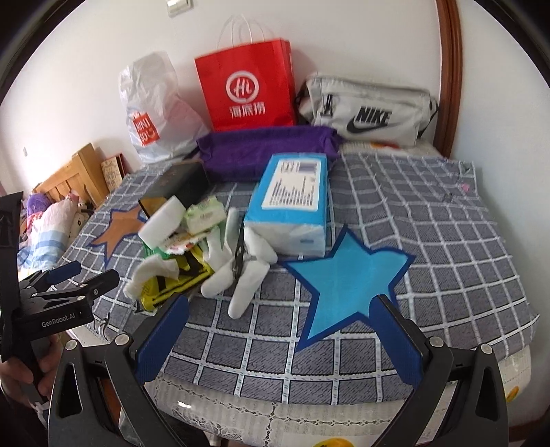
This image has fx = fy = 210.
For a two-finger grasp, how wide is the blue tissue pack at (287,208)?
9.0 centimetres
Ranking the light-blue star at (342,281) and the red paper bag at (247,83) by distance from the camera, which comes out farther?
the red paper bag
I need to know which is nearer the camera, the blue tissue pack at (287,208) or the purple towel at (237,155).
the blue tissue pack
